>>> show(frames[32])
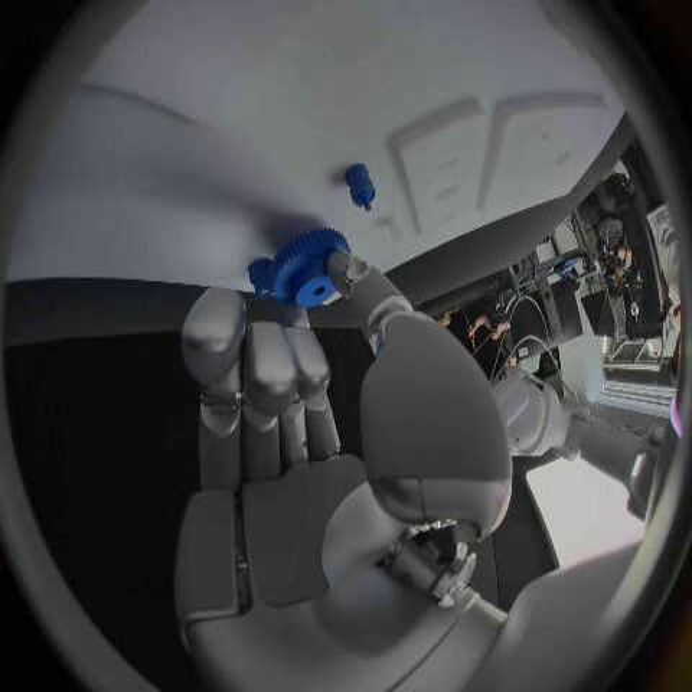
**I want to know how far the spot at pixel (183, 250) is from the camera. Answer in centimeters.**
9.3 cm

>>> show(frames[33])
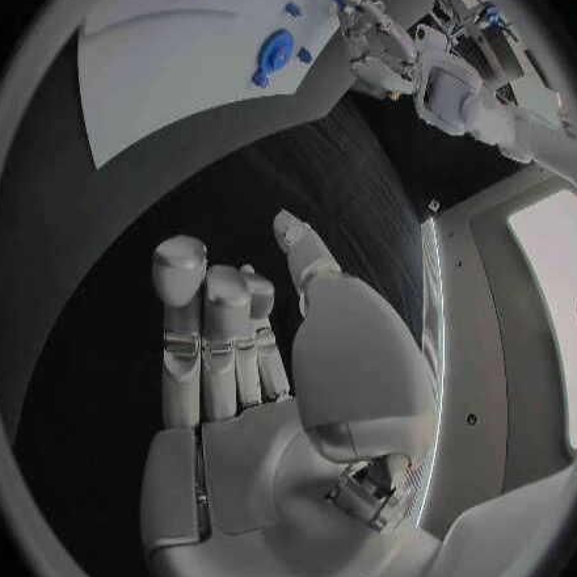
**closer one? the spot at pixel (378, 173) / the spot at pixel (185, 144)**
the spot at pixel (185, 144)

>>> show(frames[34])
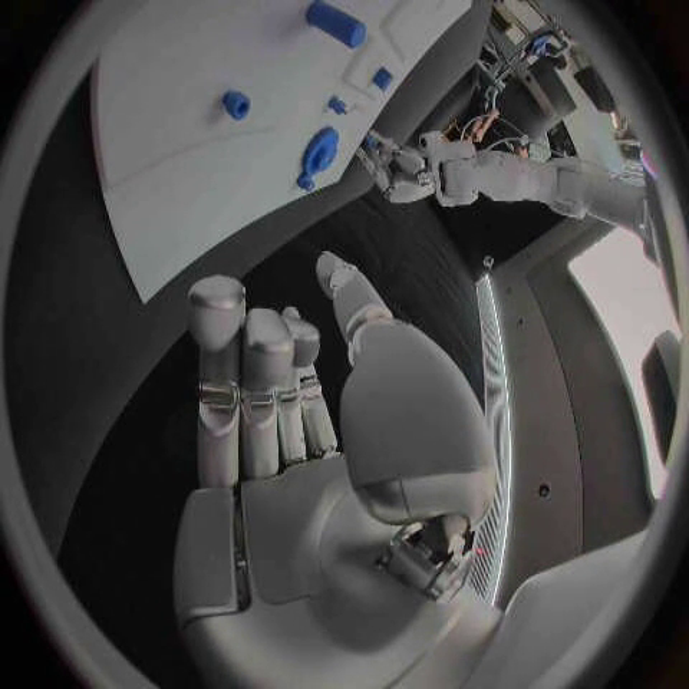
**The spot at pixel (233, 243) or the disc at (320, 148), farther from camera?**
the spot at pixel (233, 243)

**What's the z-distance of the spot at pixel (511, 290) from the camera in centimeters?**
178.6 cm

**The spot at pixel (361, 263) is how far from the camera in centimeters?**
103.1 cm

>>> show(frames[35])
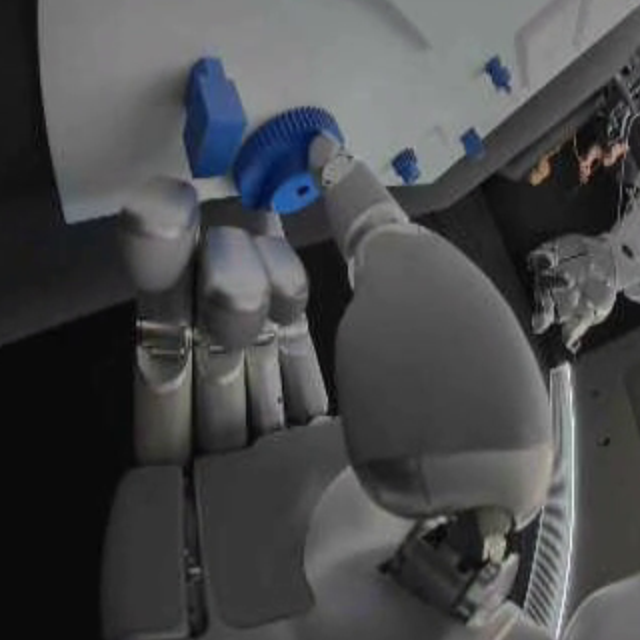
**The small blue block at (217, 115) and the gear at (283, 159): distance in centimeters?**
6.2 cm

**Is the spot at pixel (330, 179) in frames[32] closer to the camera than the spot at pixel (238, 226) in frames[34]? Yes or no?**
yes

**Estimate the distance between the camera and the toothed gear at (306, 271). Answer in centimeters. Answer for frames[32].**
12.1 cm

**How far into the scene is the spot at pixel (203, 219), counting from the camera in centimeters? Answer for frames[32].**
8.3 cm

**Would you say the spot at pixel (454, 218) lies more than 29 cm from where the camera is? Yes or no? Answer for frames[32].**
no

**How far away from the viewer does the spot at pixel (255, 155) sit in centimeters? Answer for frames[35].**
11.3 cm

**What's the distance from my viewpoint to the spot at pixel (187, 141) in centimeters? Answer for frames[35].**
7.2 cm

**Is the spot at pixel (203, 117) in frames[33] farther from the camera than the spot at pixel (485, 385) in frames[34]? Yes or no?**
no

